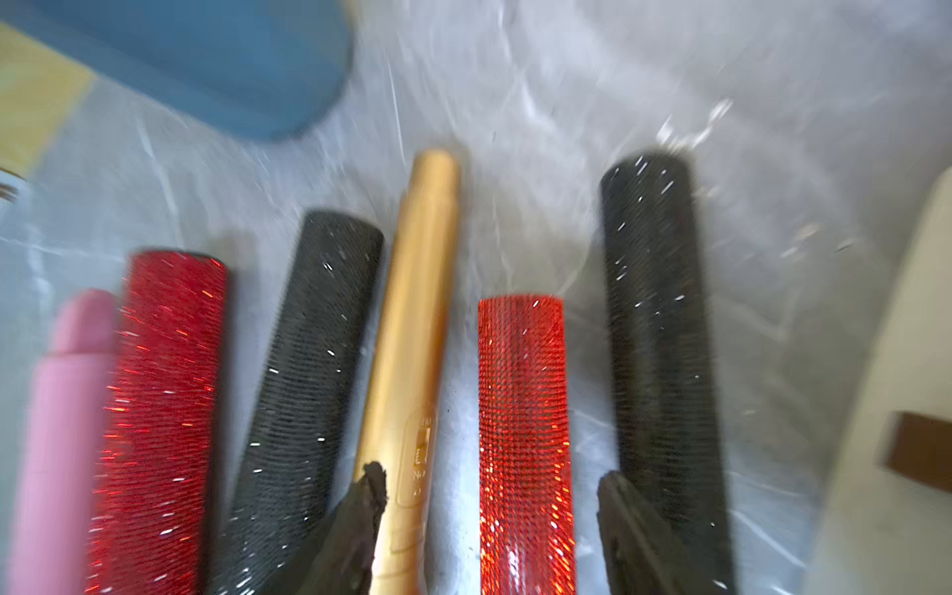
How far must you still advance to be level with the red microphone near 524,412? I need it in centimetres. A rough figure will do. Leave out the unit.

4

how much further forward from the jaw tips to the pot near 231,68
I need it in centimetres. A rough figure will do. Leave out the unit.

11

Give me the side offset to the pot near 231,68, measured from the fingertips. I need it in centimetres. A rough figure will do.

left by 11

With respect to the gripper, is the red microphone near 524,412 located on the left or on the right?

right

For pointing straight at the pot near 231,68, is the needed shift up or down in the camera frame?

up

